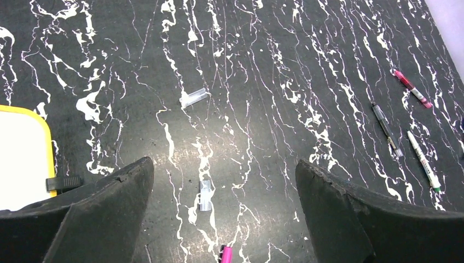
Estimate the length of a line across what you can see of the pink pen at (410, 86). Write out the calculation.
Physical size: about 11.9 cm
Edge pixels: (394, 70), (430, 107)
Size in pixels = sqrt((430 - 394)^2 + (107 - 70)^2) = 52 px
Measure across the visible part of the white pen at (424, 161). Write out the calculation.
Physical size: about 12.8 cm
Edge pixels: (411, 132), (438, 191)
Size in pixels = sqrt((438 - 411)^2 + (191 - 132)^2) = 65 px
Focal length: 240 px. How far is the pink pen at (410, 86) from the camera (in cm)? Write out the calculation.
Depth = focal length * physical size / size in pixels = 240 * 11.9 / 52 = 54.9 cm
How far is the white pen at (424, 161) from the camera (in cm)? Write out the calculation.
Depth = focal length * physical size / size in pixels = 240 * 12.8 / 65 = 47.3 cm
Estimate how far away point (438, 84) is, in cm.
56.5
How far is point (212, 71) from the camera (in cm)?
37.3
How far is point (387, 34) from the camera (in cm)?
54.7
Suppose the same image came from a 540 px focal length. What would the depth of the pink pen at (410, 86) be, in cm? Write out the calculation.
Depth = focal length * physical size / size in pixels = 540 * 11.9 / 52 = 123.6 cm
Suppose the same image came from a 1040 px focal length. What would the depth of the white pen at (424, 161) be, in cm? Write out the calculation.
Depth = focal length * physical size / size in pixels = 1040 * 12.8 / 65 = 204.8 cm
